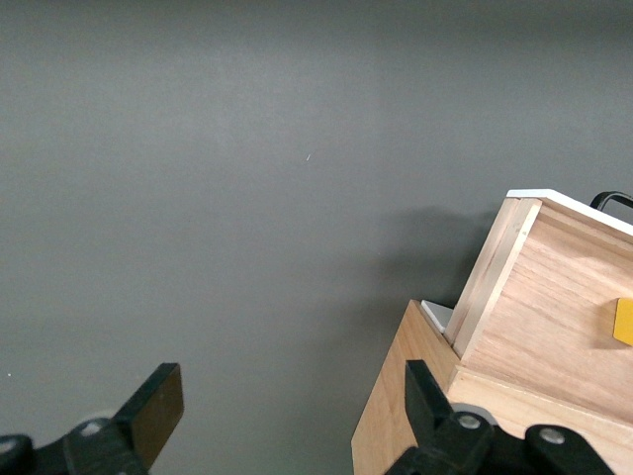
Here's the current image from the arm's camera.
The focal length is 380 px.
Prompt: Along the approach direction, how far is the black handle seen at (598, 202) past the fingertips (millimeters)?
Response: 243 mm

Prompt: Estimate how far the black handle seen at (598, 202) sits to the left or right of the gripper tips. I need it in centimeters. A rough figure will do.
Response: right: 30 cm

